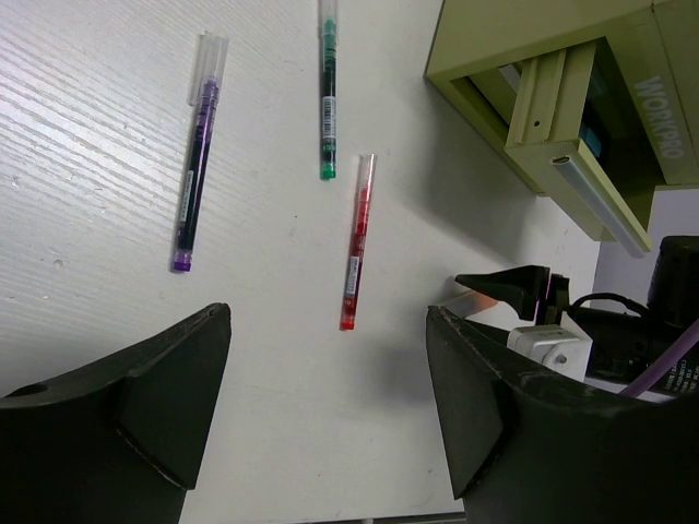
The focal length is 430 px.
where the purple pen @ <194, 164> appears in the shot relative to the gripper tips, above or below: above
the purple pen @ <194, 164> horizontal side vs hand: left
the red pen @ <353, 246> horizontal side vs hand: right
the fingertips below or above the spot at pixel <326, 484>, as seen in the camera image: above
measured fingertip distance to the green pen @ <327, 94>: 8.4 in
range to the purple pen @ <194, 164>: 9.7 in
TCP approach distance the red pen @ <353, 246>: 5.8 in
